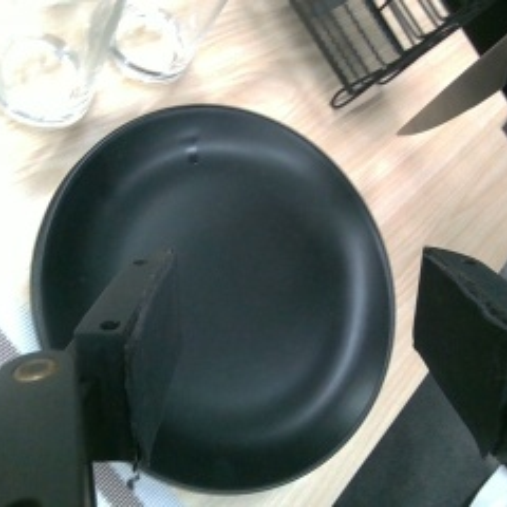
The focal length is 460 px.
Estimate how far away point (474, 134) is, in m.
0.451
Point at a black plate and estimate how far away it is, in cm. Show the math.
Pixel: (201, 182)
Edges: (98, 144), (346, 441)
Apparent size = sqrt((346 - 98)**2 + (441 - 144)**2) = 387 px
Physical size ~ 20.9 cm
Depth = focal length * physical size / apparent size = 460 * 20.9 / 387 = 24.8 cm
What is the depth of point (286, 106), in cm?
34.4
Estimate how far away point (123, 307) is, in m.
0.078
